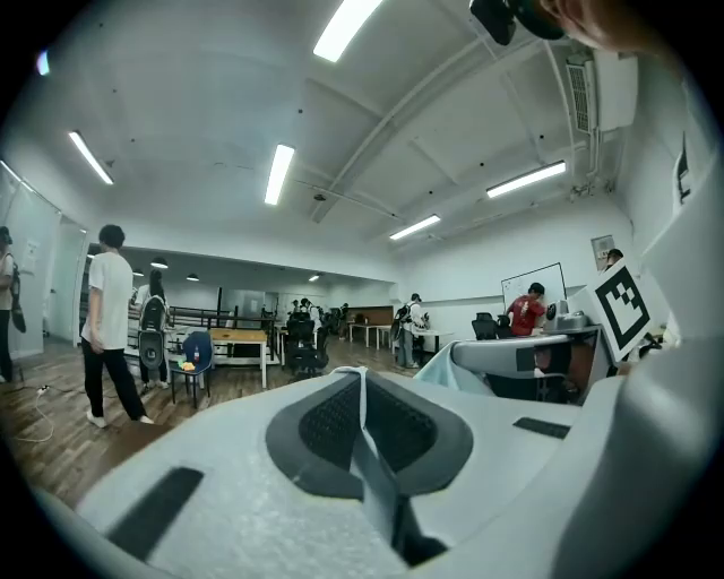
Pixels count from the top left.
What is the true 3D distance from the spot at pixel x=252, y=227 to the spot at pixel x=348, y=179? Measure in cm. 221.3
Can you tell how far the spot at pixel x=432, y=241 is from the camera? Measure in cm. 434.9
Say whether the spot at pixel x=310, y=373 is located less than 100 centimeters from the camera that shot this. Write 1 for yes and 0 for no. 0
